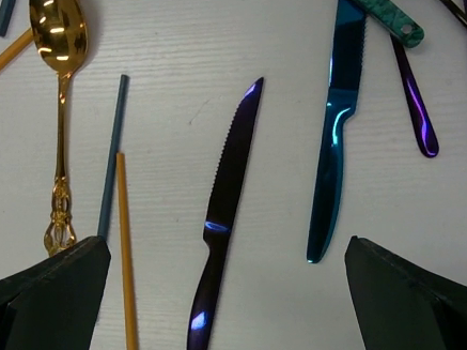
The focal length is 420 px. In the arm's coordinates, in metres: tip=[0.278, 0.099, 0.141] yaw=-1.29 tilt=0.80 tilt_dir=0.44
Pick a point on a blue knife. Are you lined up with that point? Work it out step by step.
Blue knife: at (335, 147)
Going straight down, the gripper lands at: (261, 203)
Offset right in the image ≈ 0.048 m
Offset up in the image ≈ 0.037 m
Image right, in the arm's axes = (cos(yaw), sin(yaw)) = (cos(-1.29), sin(-1.29)) = (0.277, -0.961)
Image up, in the arm's axes = (-sin(yaw), cos(yaw)) = (0.961, 0.277)
Move = offset right × image right + offset up × image up = 0.048 × (0.277, -0.961) + 0.037 × (0.961, 0.277) = (0.049, -0.036) m
New position = tip + move = (0.278, 0.099) + (0.049, -0.036) = (0.327, 0.063) m
Distance to move = √(0.049² + (-0.036)²) = 0.061 m
Lined up (within 0.02 m)? 0.061 ≥ 0.02, so no
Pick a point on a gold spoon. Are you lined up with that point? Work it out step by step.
Gold spoon: at (59, 50)
Going straight down, the gripper lands at: (261, 203)
Offset right in the image ≈ -0.136 m
Offset up in the image ≈ 0.106 m
Image right, in the arm's axes = (cos(yaw), sin(yaw)) = (cos(-1.29), sin(-1.29)) = (0.277, -0.961)
Image up, in the arm's axes = (-sin(yaw), cos(yaw)) = (0.961, 0.277)
Move = offset right × image right + offset up × image up = -0.136 × (0.277, -0.961) + 0.106 × (0.961, 0.277) = (0.064, 0.160) m
New position = tip + move = (0.278, 0.099) + (0.064, 0.160) = (0.342, 0.259) m
Distance to move = √(0.064² + 0.160²) = 0.172 m
Lined up (within 0.02 m)? 0.172 ≥ 0.02, so no
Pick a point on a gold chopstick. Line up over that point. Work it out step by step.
Gold chopstick: at (128, 275)
Going straight down, the gripper lands at: (261, 203)
Offset right in the image ≈ -0.096 m
Offset up in the image ≈ -0.052 m
Image right, in the arm's axes = (cos(yaw), sin(yaw)) = (cos(-1.29), sin(-1.29)) = (0.277, -0.961)
Image up, in the arm's axes = (-sin(yaw), cos(yaw)) = (0.961, 0.277)
Move = offset right × image right + offset up × image up = -0.096 × (0.277, -0.961) + (-0.052) × (0.961, 0.277) = (-0.077, 0.078) m
New position = tip + move = (0.278, 0.099) + (-0.077, 0.078) = (0.201, 0.177) m
Distance to move = √((-0.077)² + 0.078²) = 0.110 m
Lined up before moving (within 0.02 m)? 0.110 ≥ 0.02, so no
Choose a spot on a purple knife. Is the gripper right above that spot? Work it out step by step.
Purple knife: at (222, 222)
Going straight down, the gripper lands at: (261, 203)
Offset right in the image ≈ -0.026 m
Offset up in the image ≈ -0.012 m
Image right, in the arm's axes = (cos(yaw), sin(yaw)) = (cos(-1.29), sin(-1.29)) = (0.277, -0.961)
Image up, in the arm's axes = (-sin(yaw), cos(yaw)) = (0.961, 0.277)
Move = offset right × image right + offset up × image up = -0.026 × (0.277, -0.961) + (-0.012) × (0.961, 0.277) = (-0.019, 0.022) m
New position = tip + move = (0.278, 0.099) + (-0.019, 0.022) = (0.259, 0.121) m
Distance to move = √((-0.019)² + 0.022²) = 0.029 m
Lined up (within 0.02 m)? 0.029 ≥ 0.02, so no
